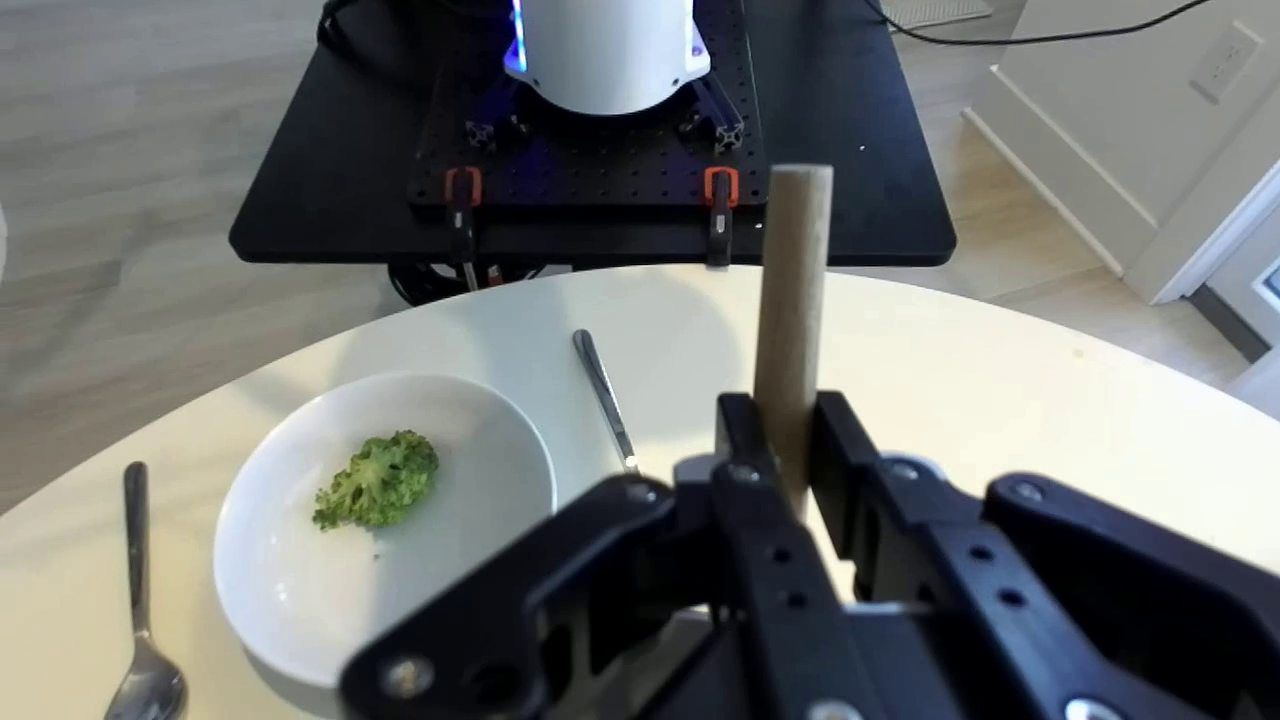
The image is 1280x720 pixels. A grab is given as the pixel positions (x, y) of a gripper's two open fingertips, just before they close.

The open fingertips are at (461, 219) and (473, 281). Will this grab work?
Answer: Yes

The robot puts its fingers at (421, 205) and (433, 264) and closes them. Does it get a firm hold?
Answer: No

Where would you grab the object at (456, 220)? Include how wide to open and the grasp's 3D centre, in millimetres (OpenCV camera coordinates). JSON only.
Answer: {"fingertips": [[442, 252], [491, 247]], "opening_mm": 38, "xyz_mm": [-141, -88, 580]}

